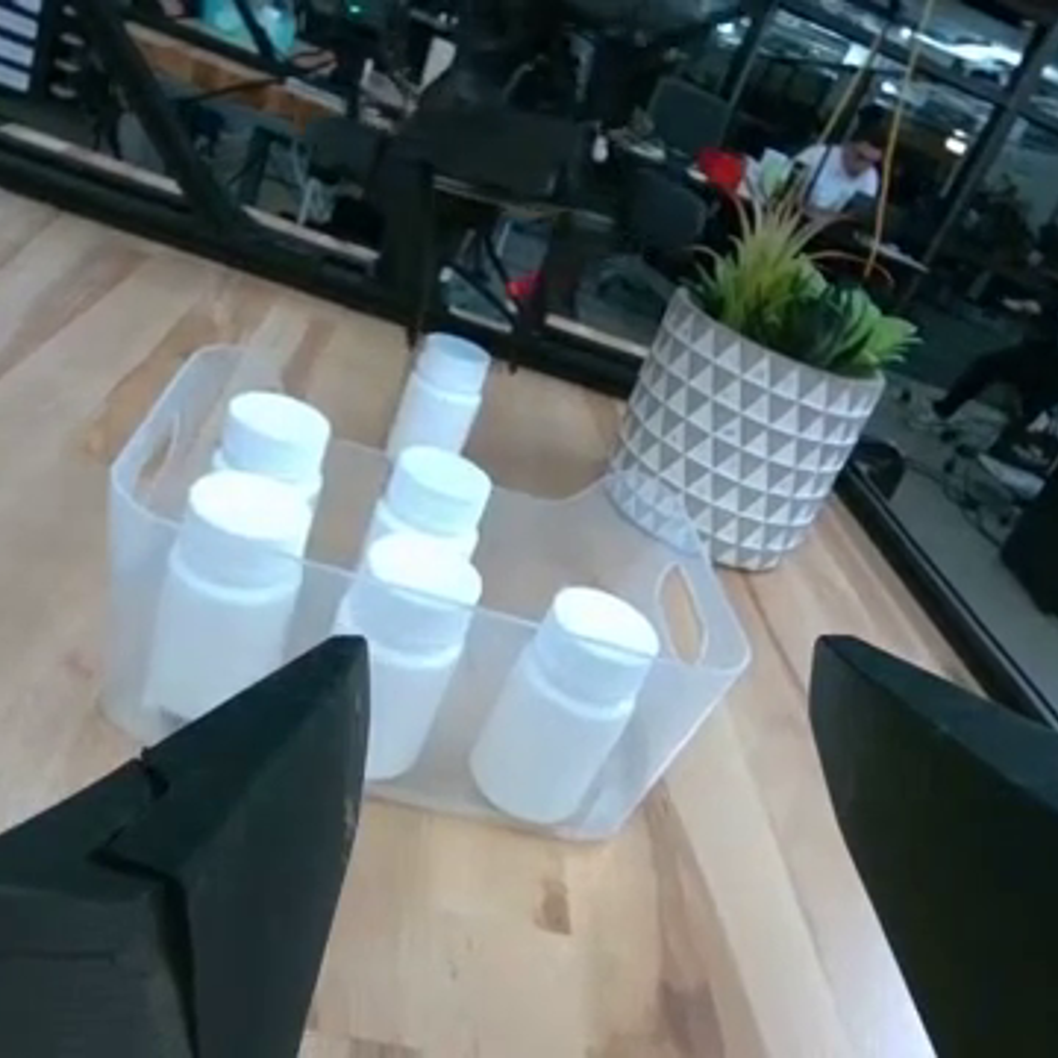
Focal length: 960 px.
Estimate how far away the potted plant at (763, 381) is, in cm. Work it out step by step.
Real span ≈ 12.5 cm
Opposite edges: (661, 325), (859, 434)
Apparent span = sqrt((859 - 661)^2 + (434 - 325)^2) = 226 px
Distance from the camera = focal length * real span / apparent span = 960 * 12.5 / 226 = 53.1 cm
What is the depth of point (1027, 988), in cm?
7.4
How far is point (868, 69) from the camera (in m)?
4.129
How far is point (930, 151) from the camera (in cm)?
422.2
